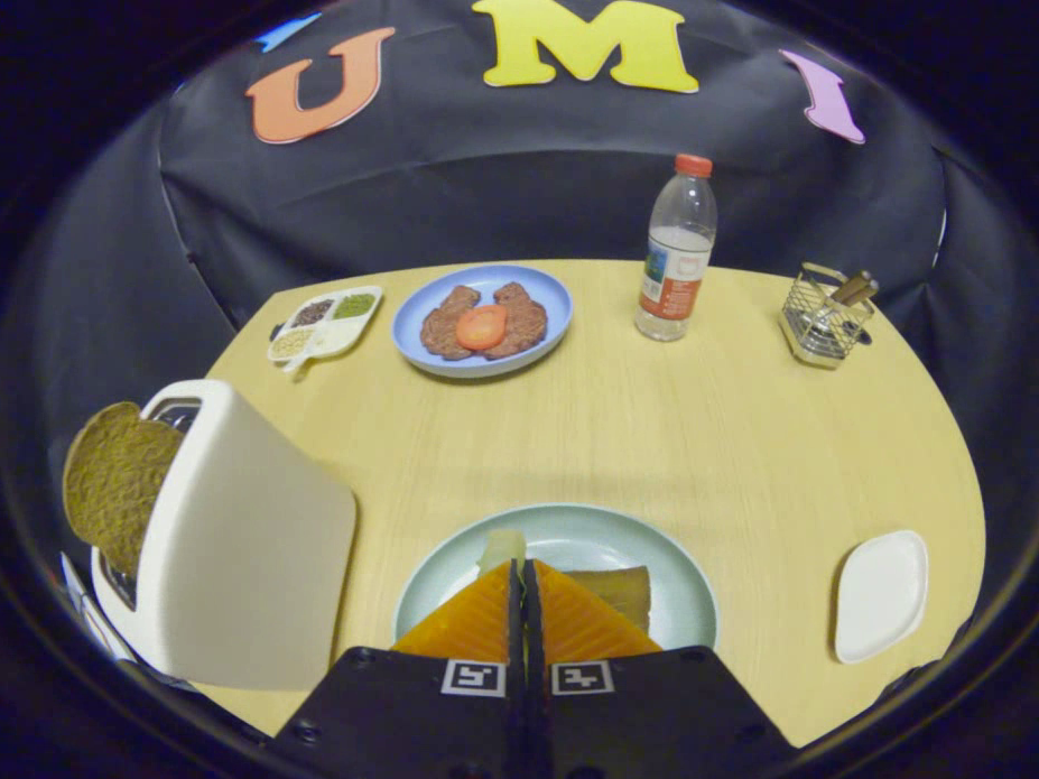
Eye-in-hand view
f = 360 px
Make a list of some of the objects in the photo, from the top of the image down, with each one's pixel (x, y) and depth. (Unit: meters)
1. plastic bottle: [684, 215], 0.253 m
2. blue plate: [547, 290], 0.427 m
3. brown meat patty: [527, 318], 0.393 m
4. tomato slice: [480, 327], 0.378 m
5. brown meat patty: [438, 328], 0.395 m
6. metal wire basket: [821, 331], 0.308 m
7. white divided tray: [330, 336], 0.408 m
8. light green plate: [563, 536], 0.225 m

